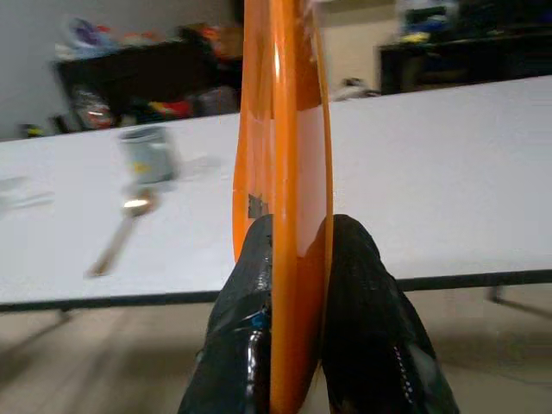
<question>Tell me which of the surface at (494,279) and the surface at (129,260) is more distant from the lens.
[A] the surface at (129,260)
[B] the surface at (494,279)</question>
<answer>[A]</answer>
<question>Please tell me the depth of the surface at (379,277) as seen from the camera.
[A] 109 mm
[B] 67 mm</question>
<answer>[B]</answer>
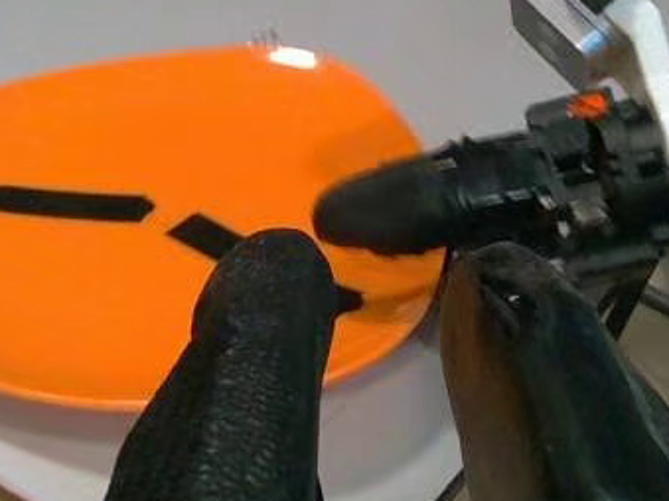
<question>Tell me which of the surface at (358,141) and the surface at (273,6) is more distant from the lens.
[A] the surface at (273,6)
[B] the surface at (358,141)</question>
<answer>[A]</answer>
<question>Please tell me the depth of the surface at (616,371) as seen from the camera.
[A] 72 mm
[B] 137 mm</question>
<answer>[A]</answer>
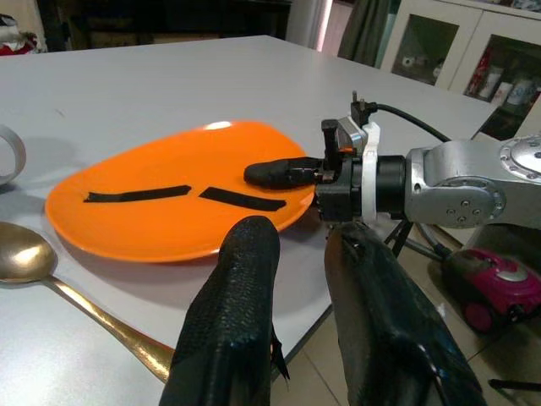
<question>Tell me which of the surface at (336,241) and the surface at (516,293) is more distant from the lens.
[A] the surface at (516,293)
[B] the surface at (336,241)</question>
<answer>[A]</answer>
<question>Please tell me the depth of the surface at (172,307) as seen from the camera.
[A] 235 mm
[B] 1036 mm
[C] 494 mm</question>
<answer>[A]</answer>
